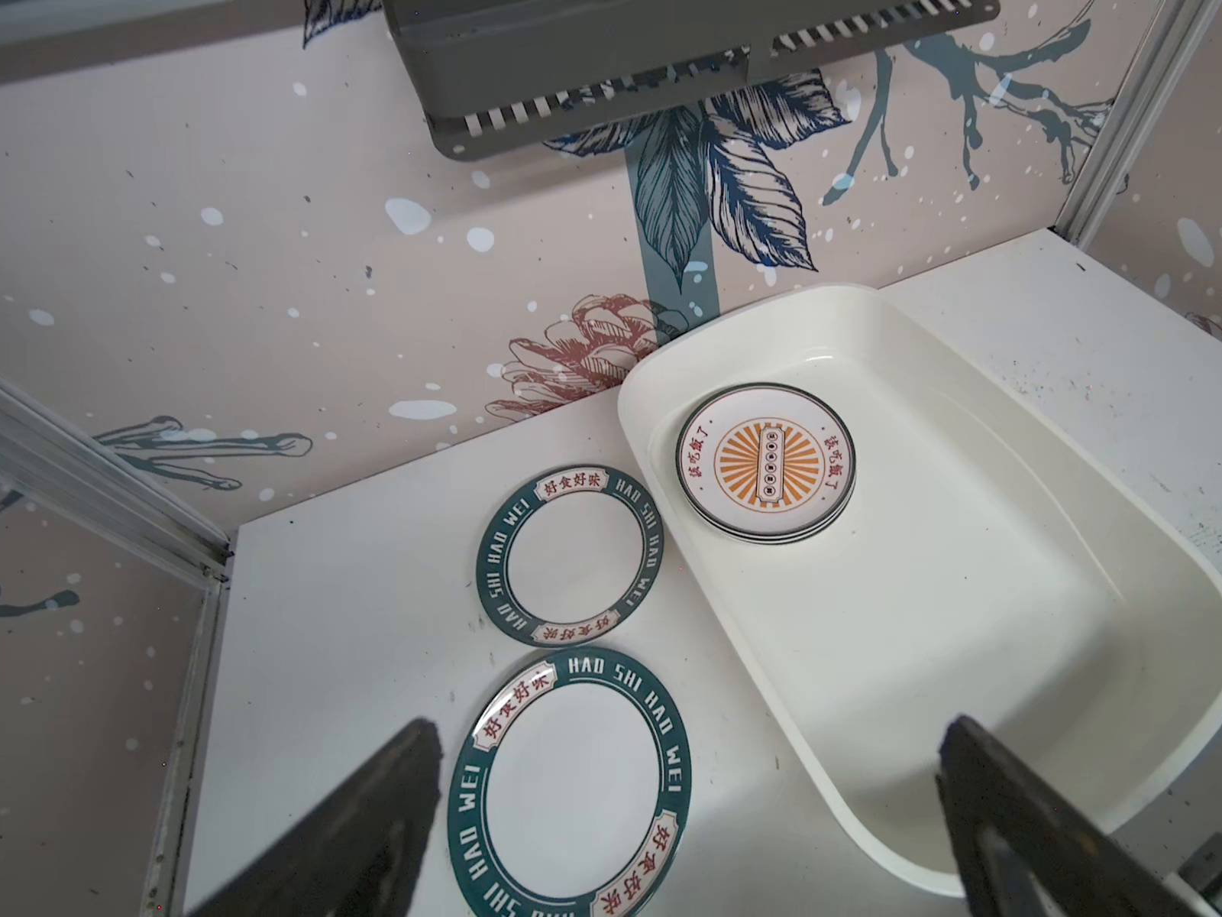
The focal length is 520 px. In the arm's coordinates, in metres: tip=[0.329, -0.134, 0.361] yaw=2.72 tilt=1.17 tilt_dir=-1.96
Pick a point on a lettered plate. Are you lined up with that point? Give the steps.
Lettered plate: at (572, 782)
Going straight down, the gripper lands at: (723, 869)
Gap right in the picture ~ -0.112 m
Gap up in the picture ~ 0.050 m
Picture right, in the arm's axes = (cos(yaw), sin(yaw)) = (cos(2.72), sin(2.72)) = (-0.912, 0.409)
Picture up, in the arm's axes = (-sin(yaw), cos(yaw)) = (-0.409, -0.912)
Move = gap right * picture right + gap up * picture up = -0.112 * (-0.912, 0.409) + 0.050 * (-0.409, -0.912) = (0.082, -0.091) m
Target = tip + move = (0.329, -0.134) + (0.082, -0.091) = (0.411, -0.225) m
Length of the move = sqrt(0.082**2 + (-0.091)**2) = 0.122 m
Lined up (within 0.02 m)? 0.122 >= 0.02, so no
